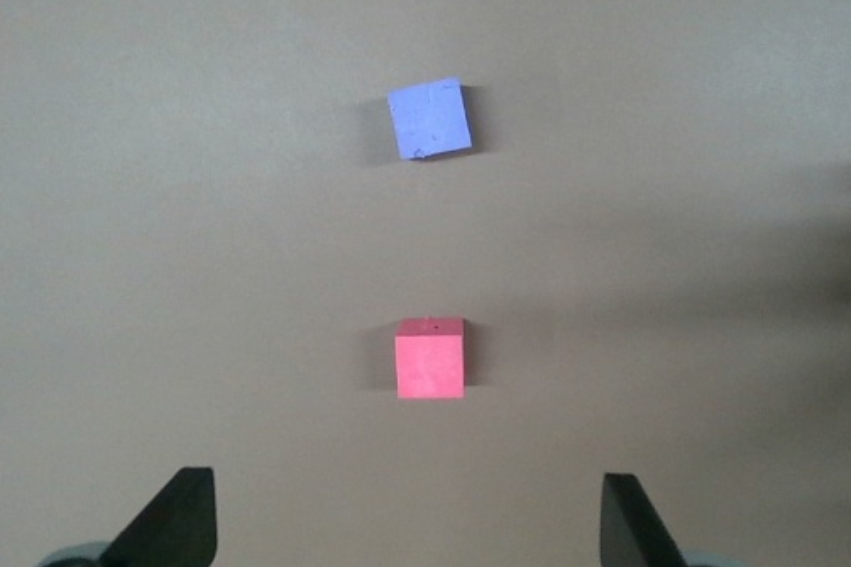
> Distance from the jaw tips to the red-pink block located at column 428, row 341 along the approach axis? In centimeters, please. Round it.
42
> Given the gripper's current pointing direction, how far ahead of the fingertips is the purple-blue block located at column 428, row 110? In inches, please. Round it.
16
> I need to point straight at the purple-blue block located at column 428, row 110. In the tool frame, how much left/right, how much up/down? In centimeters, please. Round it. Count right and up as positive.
-1, 16
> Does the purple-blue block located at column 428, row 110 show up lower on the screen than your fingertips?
no
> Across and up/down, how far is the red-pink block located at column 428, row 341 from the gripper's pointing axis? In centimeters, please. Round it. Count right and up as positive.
-1, -4
